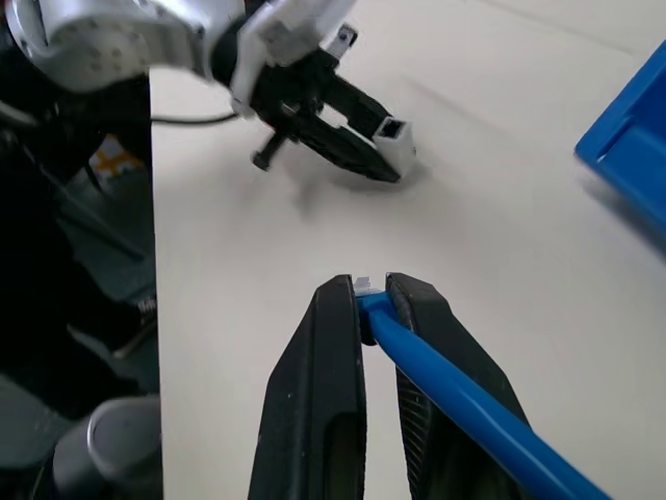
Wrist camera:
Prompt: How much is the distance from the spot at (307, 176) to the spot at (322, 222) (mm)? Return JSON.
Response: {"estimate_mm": 55}

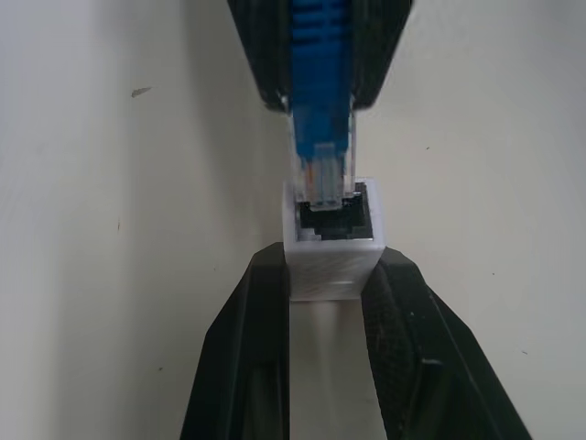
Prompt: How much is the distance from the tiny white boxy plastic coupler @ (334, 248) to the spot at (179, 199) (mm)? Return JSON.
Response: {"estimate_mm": 60}

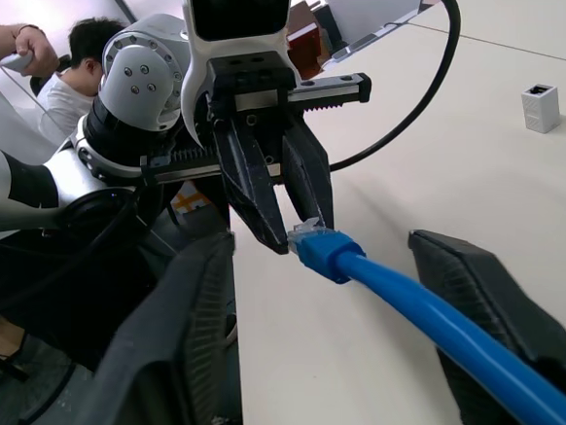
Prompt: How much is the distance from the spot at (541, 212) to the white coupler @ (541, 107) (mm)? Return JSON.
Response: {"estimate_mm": 95}

